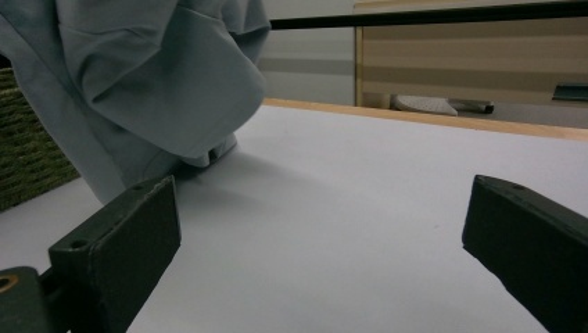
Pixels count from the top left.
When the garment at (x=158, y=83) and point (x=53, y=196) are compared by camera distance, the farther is point (x=53, y=196).
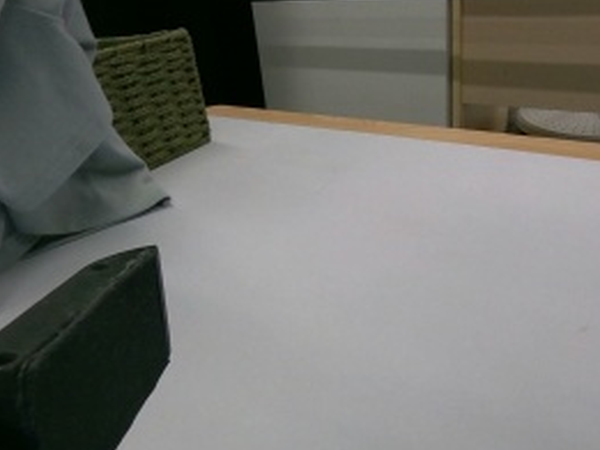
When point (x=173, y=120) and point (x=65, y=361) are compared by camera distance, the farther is point (x=173, y=120).
